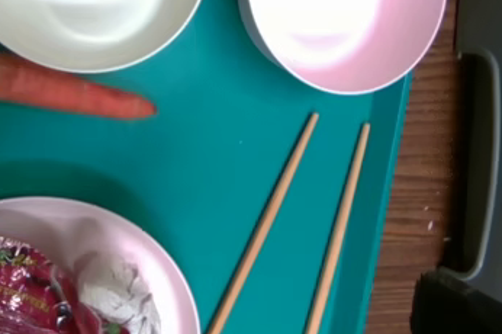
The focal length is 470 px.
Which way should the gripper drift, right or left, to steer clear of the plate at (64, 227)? right
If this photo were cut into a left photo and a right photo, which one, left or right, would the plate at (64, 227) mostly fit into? left
